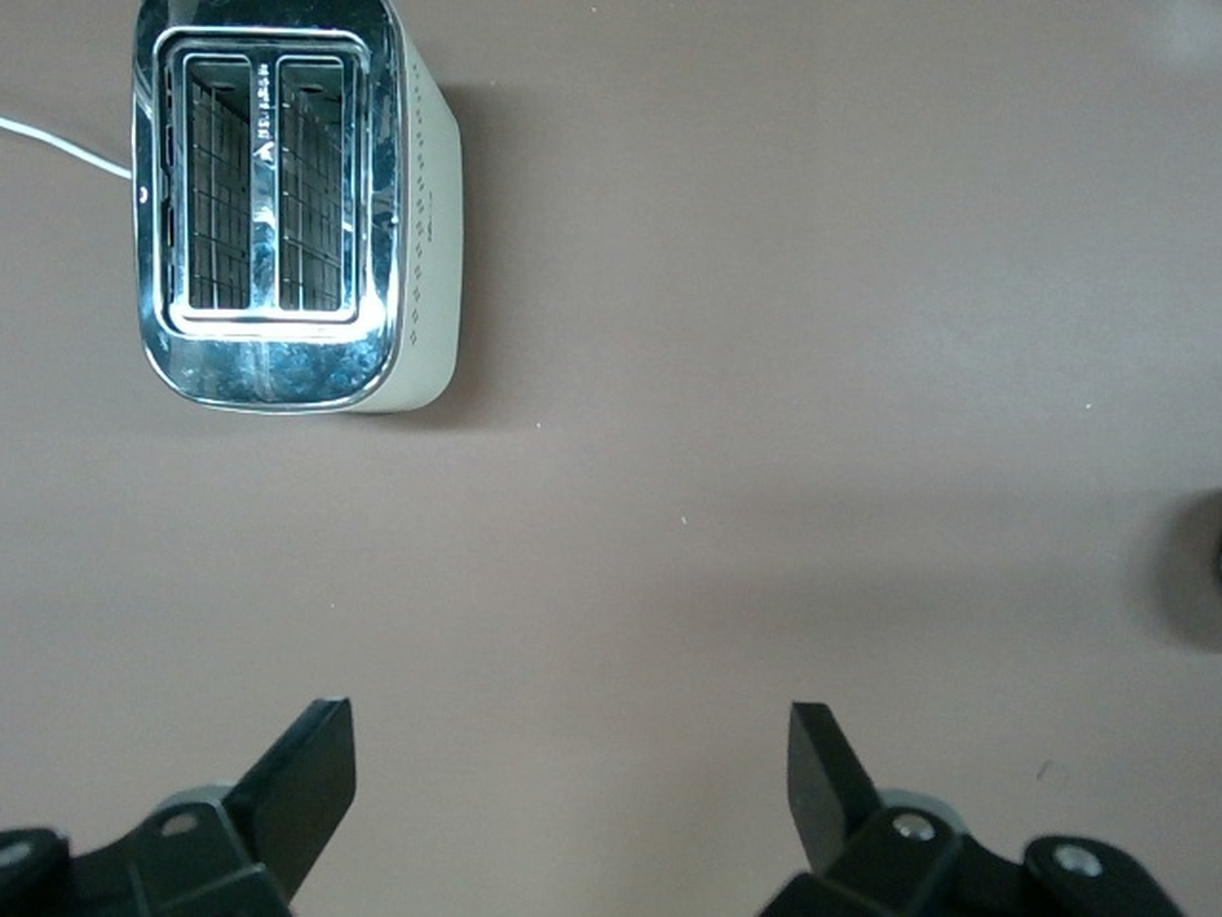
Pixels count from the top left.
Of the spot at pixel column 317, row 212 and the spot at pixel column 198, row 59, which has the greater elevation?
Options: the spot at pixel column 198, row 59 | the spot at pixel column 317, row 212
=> the spot at pixel column 198, row 59
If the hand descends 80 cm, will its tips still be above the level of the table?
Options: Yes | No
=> No
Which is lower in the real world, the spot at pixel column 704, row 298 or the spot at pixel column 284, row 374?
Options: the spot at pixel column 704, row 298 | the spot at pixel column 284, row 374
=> the spot at pixel column 704, row 298
